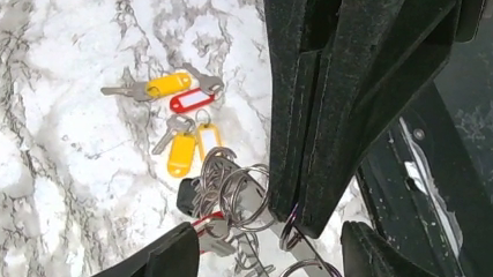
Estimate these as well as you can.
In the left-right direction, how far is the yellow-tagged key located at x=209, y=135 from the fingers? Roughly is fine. left by 7 cm
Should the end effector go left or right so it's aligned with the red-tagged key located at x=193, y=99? left
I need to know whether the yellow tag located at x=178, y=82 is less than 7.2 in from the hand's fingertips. no
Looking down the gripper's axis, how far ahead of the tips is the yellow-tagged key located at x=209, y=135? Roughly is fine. 24 cm
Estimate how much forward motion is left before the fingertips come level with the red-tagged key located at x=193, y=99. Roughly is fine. 28 cm
